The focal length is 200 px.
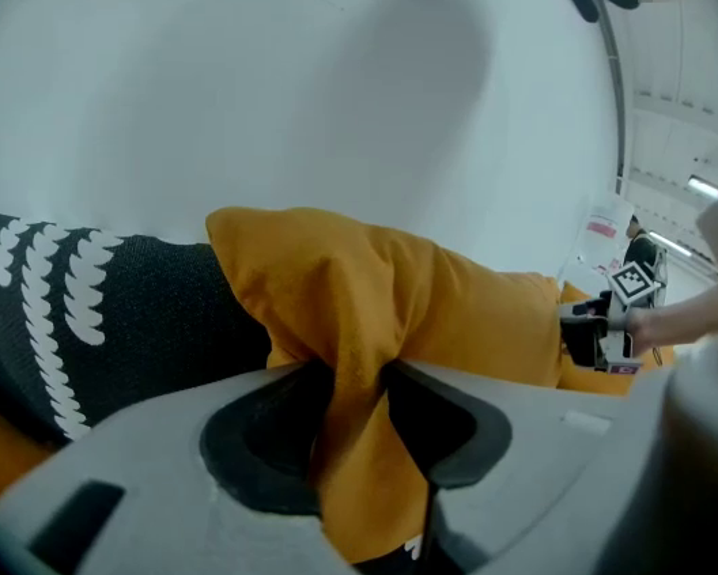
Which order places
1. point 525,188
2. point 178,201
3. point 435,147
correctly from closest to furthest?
point 178,201 < point 435,147 < point 525,188

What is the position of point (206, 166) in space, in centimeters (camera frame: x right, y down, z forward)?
(-14.9, -11.3, 15.0)

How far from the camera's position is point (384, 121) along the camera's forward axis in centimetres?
19.8

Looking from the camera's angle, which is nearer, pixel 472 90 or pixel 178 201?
pixel 178 201

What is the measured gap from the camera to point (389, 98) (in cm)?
18.5

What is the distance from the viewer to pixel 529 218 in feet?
1.536

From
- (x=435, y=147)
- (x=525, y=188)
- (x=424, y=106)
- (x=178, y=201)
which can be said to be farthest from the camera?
(x=525, y=188)

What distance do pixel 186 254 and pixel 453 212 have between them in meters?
0.377

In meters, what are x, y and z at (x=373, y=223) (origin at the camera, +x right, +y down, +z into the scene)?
(0.019, -0.085, 0.263)

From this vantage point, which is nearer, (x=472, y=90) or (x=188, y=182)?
(x=188, y=182)

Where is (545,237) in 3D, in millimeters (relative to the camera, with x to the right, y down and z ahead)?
(709, -172, 603)

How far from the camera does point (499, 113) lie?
0.255 metres

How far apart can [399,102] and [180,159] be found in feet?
0.830

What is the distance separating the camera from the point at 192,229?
0.171m

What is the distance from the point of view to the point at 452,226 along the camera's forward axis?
0.334 m

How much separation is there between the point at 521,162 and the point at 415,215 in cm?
33.9

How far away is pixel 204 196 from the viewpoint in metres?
0.163

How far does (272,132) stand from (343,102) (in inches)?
3.32

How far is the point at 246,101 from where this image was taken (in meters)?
0.134

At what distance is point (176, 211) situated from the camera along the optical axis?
15.6cm

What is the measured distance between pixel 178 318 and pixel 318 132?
0.228 m

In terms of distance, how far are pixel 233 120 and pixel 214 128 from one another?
0.78 inches

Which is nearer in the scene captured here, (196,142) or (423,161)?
(196,142)
